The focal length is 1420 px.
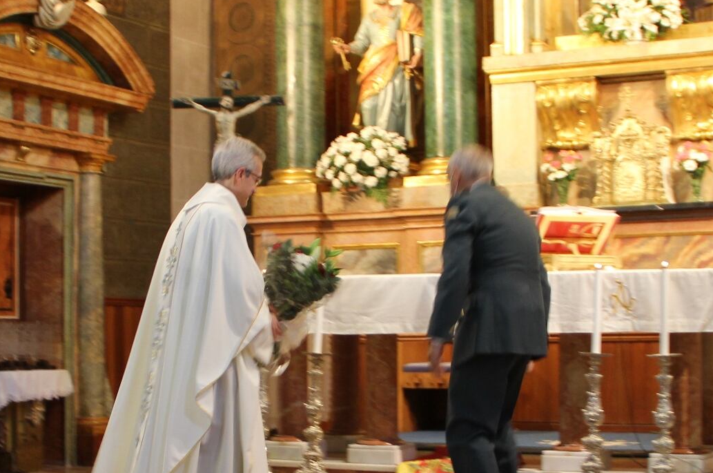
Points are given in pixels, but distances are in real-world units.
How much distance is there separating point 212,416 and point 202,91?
7.44 m

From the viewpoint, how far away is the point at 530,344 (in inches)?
229

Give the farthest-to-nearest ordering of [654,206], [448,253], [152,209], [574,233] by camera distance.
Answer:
[152,209] → [654,206] → [574,233] → [448,253]

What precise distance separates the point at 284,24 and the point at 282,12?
11 centimetres

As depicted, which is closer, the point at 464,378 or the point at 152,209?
the point at 464,378

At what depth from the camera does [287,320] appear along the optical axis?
23.1 ft

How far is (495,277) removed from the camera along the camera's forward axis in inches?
231

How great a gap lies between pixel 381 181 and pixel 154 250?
226 centimetres

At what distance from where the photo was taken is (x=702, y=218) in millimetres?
10097

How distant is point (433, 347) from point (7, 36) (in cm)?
553

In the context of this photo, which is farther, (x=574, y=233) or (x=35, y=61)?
(x=35, y=61)

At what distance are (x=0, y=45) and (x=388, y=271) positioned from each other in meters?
3.39

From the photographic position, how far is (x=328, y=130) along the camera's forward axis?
1250 centimetres

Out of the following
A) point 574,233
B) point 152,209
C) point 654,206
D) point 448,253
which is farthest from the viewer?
point 152,209

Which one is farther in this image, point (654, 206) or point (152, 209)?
point (152, 209)

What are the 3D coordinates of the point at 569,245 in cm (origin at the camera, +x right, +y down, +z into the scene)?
(113, 5, 754)

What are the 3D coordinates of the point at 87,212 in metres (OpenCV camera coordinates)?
(-2.10, -0.19, 11.05)

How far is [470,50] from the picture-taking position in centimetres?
1114

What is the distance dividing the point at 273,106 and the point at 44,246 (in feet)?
8.47

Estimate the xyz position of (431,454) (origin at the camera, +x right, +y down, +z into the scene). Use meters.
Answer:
(0.44, 1.27, 8.32)

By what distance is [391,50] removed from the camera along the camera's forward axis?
1161 cm

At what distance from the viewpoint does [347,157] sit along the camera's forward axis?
11.1 meters

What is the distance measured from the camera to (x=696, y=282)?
6.76 m
